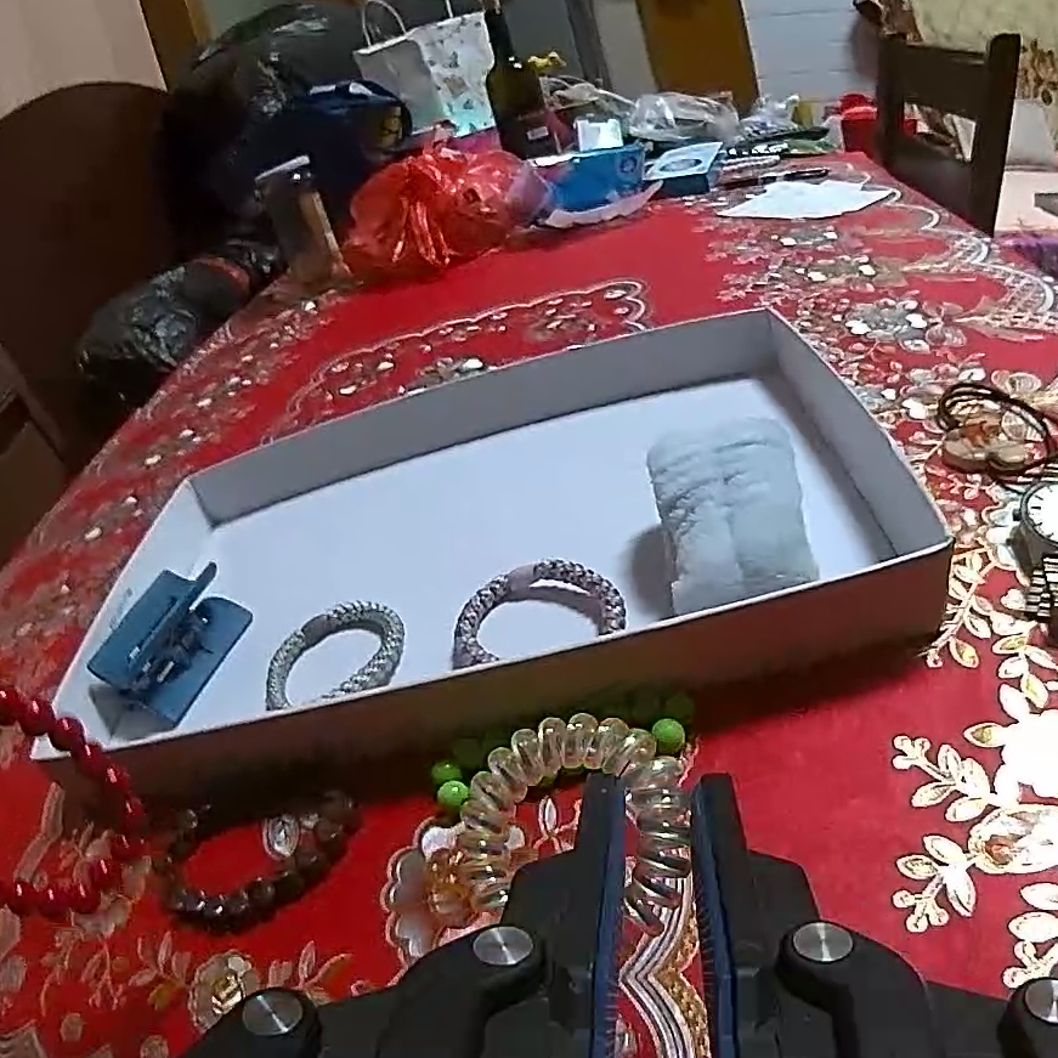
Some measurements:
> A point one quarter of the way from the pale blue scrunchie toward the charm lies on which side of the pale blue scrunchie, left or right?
right
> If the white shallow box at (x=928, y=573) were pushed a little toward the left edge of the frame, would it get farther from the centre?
no
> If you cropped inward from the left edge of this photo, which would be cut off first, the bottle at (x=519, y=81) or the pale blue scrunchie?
the bottle
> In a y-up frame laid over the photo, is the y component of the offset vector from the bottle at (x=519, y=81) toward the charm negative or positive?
negative
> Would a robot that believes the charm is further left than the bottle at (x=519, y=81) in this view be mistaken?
yes
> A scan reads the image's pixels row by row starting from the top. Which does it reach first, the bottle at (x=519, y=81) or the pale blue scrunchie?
the bottle
